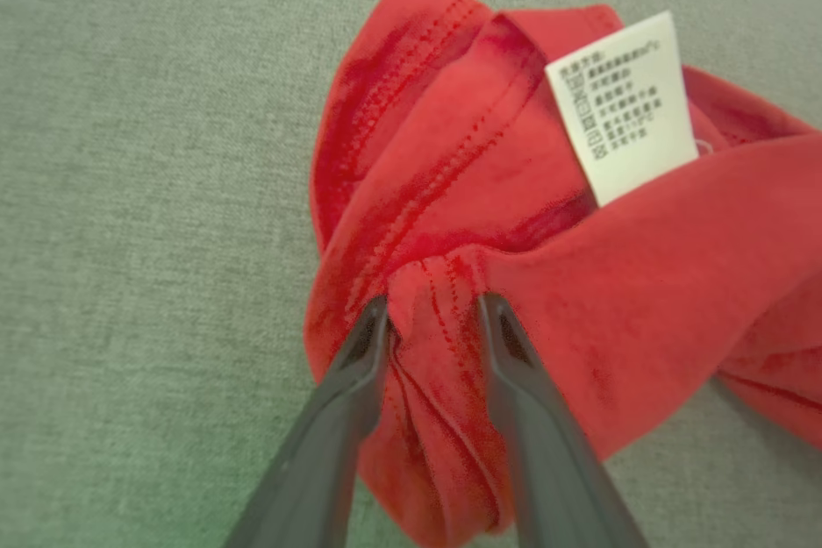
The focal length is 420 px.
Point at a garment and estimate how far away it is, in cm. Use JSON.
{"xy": [782, 271], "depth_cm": 9.5}
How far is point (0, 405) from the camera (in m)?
0.086
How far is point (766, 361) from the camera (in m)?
0.118
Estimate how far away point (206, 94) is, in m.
0.119
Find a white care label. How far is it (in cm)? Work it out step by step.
Pixel: (618, 87)
Endpoints: (603, 38), (663, 174)
Size in the image = √((663 − 603)² + (174 − 38)²) = 149 px
Actual size ≈ 3.6 cm
Distance = focal length × actual size / size in the image = 420 × 3.6 / 149 = 10.1 cm
